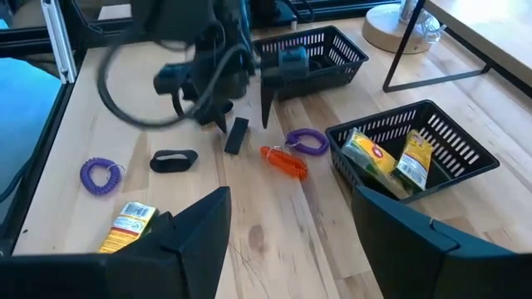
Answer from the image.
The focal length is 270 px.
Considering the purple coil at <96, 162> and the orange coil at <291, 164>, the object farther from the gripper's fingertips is the purple coil.
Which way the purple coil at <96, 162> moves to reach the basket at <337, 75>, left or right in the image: right.
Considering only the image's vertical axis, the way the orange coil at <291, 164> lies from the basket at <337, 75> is down.
